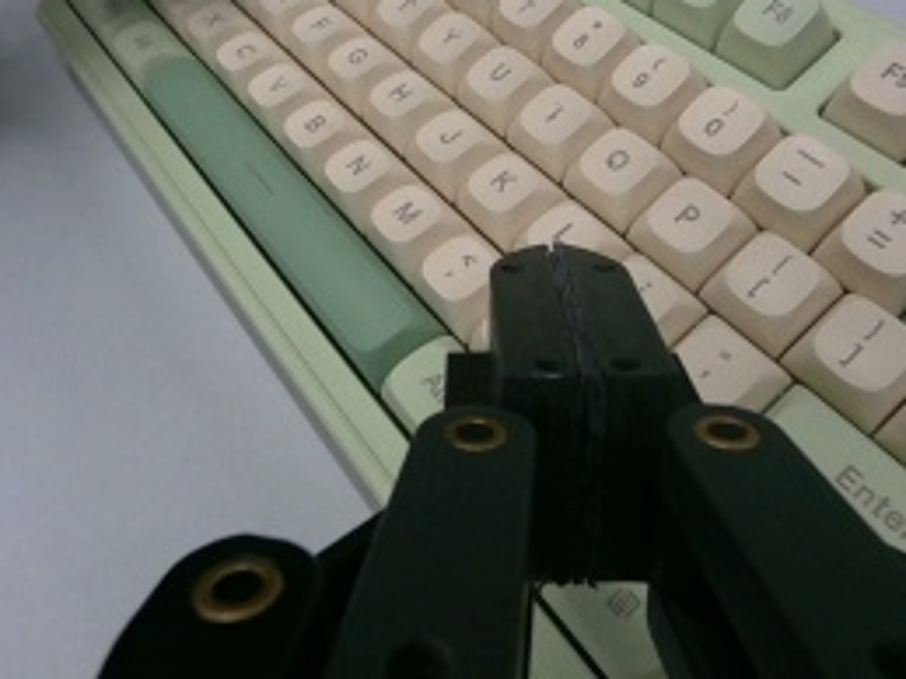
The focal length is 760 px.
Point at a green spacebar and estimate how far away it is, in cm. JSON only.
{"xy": [365, 306], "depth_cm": 15.1}
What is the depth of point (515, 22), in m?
0.178
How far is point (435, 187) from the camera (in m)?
0.168
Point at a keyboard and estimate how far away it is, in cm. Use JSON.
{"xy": [463, 68], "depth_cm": 18.0}
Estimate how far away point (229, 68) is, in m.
0.197
